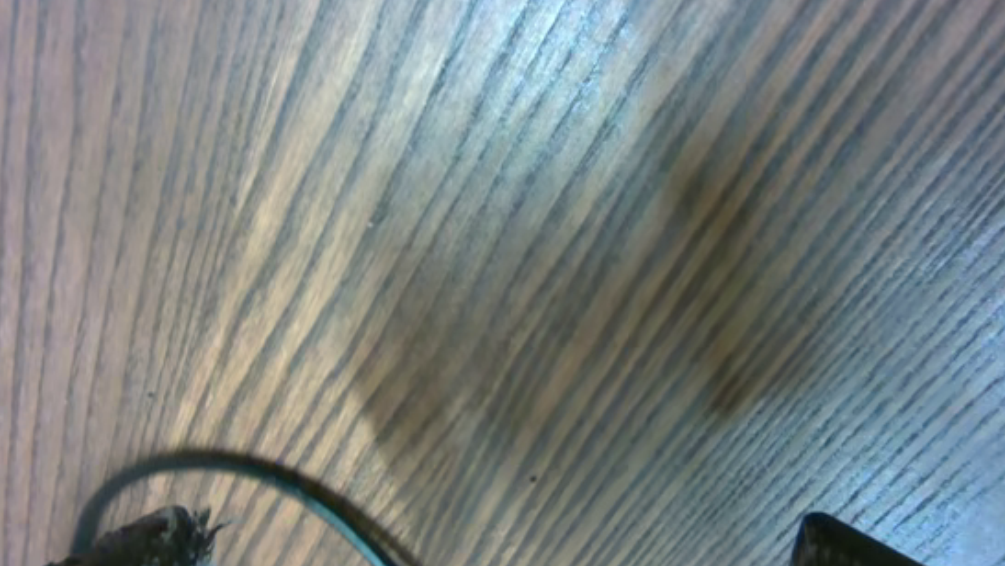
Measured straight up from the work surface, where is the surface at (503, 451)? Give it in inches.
0.0
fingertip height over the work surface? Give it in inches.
1.6
